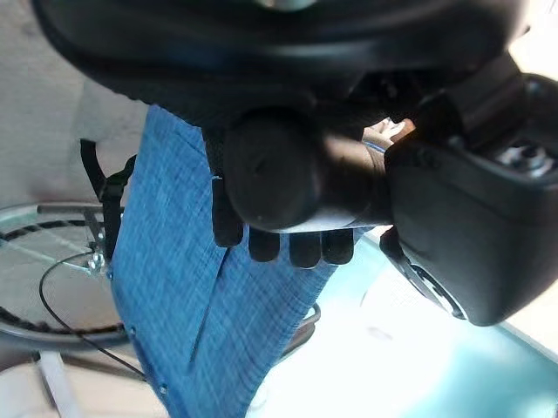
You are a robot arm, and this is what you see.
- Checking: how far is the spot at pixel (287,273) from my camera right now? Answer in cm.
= 20.7
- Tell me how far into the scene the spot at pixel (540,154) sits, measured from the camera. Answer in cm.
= 5.1
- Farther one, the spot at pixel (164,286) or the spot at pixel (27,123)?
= spot at pixel (27,123)
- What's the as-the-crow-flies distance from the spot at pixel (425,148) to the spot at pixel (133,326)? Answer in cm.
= 51.0
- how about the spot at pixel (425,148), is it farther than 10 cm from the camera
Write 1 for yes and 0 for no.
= 0
